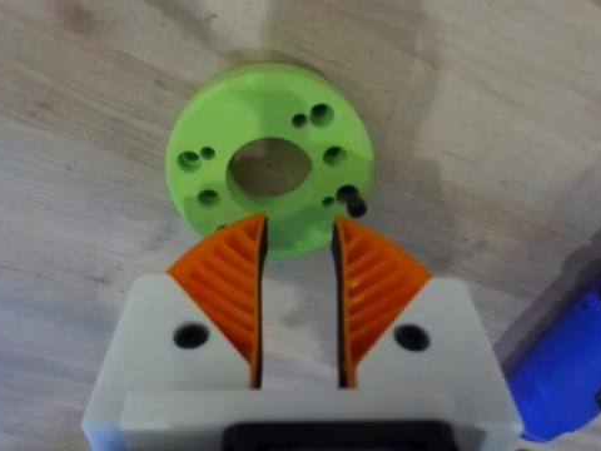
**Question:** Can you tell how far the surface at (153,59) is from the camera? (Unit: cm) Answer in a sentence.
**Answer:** The surface at (153,59) has a depth from the camera of 18.5cm.

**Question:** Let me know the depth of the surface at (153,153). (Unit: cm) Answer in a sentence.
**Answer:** The surface at (153,153) has a depth from the camera of 20.6cm.

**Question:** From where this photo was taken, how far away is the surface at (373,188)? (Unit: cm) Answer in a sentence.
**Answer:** The surface at (373,188) sits 22.3cm from the camera.

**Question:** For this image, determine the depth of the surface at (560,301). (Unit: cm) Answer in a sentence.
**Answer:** Looking through the camera, the surface at (560,301) is about 27.0cm away.

